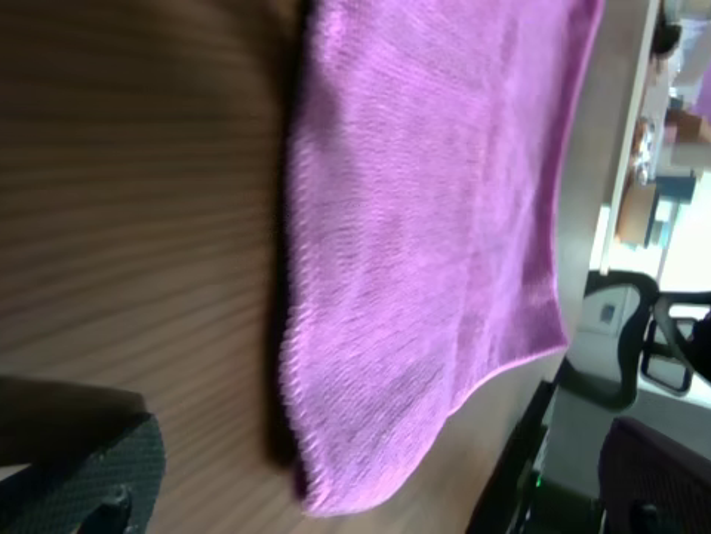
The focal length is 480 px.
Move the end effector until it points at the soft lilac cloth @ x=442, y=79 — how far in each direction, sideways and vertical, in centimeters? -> right 2.5, up 5.7
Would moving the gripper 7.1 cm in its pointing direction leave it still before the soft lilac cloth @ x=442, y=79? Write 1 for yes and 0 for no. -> 1
